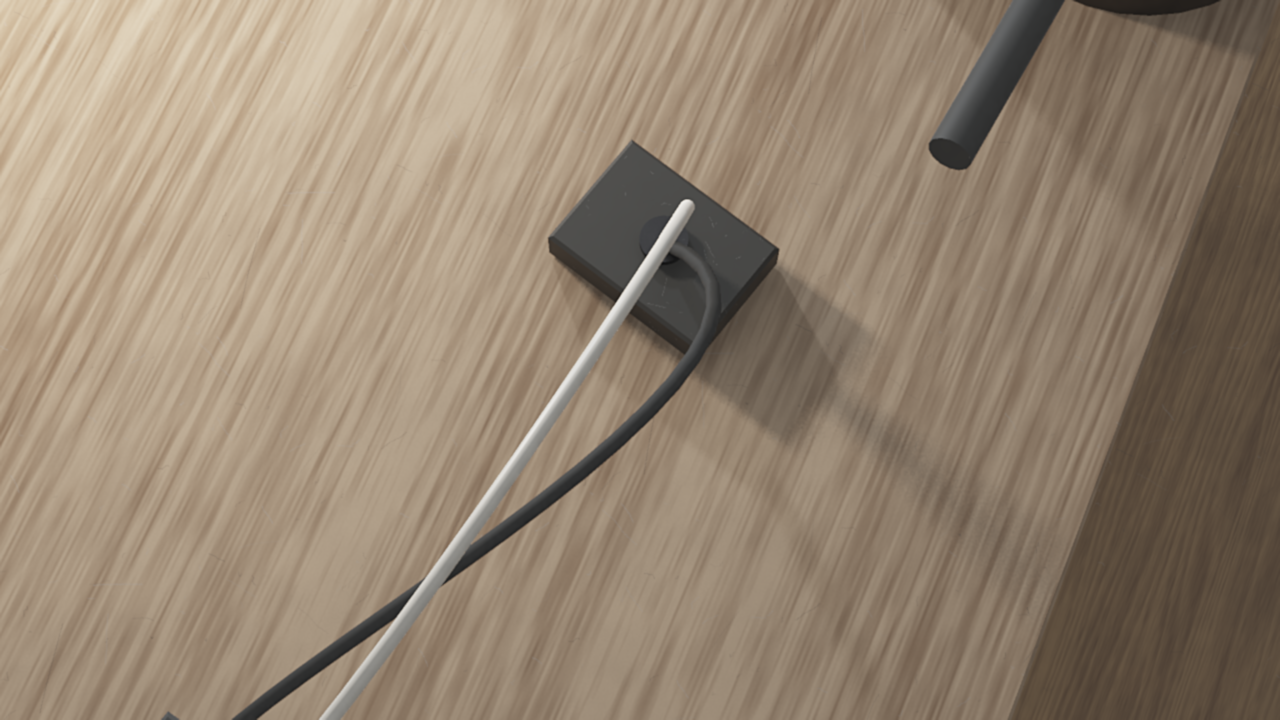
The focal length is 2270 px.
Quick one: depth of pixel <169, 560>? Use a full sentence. Measured from the camera, pixel <169, 560> is 1.135 metres away.
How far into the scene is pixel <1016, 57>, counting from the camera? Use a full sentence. The depth of pixel <1016, 57> is 1.070 metres.
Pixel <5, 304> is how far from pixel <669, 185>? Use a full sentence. The vector from pixel <669, 185> to pixel <5, 304> has a length of 0.348 metres.
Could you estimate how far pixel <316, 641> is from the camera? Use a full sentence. From where the picture was taken, pixel <316, 641> is about 1.124 metres away.
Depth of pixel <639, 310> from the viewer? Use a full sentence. The estimated depth of pixel <639, 310> from the camera is 1.153 metres.
